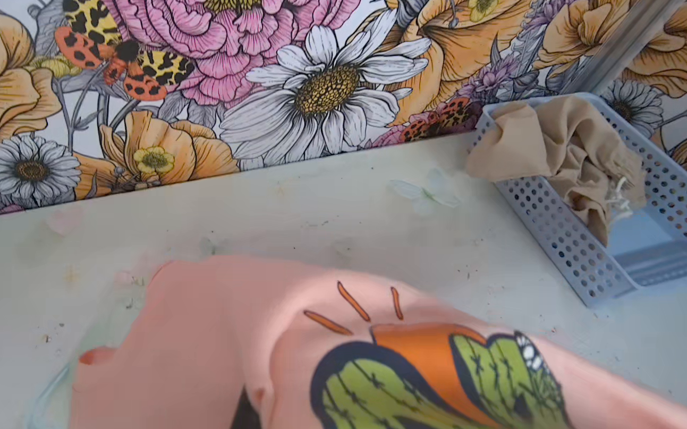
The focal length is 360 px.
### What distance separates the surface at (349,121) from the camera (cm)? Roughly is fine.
The surface at (349,121) sits about 63 centimetres away.

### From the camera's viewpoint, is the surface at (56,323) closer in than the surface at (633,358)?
yes

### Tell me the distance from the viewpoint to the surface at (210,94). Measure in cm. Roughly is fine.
Roughly 47 centimetres from the viewpoint.

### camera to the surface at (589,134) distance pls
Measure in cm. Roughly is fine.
It's roughly 63 centimetres from the lens.

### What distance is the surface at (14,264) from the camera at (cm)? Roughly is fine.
Its depth is about 41 centimetres.

